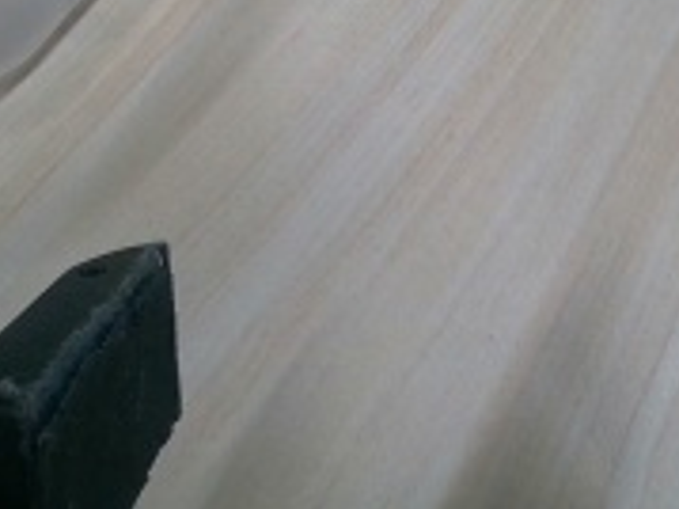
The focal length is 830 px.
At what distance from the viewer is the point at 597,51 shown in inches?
6.43

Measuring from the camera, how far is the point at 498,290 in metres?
0.140

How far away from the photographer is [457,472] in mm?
127

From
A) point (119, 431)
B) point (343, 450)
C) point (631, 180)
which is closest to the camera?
point (119, 431)

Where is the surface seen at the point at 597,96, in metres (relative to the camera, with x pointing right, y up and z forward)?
(0.051, 0.031, 0.158)

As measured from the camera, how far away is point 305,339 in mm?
135

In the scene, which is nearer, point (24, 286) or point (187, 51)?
point (24, 286)

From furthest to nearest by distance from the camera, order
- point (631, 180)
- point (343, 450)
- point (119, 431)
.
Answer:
point (631, 180), point (343, 450), point (119, 431)

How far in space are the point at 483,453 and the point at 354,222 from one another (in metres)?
0.045

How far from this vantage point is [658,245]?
5.73 inches

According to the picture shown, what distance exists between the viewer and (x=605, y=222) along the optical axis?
0.482 ft

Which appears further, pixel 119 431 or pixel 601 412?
pixel 601 412

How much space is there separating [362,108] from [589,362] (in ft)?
0.203

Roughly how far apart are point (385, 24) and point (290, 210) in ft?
0.150

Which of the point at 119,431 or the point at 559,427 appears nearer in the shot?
the point at 119,431

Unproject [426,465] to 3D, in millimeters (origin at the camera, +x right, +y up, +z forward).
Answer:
(14, -33, 127)

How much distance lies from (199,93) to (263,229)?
3.1 centimetres

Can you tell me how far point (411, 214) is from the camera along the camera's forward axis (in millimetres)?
146

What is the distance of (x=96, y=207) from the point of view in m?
0.143

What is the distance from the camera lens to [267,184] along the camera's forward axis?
0.146 meters

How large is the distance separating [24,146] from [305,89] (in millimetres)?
50

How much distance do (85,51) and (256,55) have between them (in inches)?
1.23

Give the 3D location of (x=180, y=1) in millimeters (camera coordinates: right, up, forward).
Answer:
(-31, 49, 162)
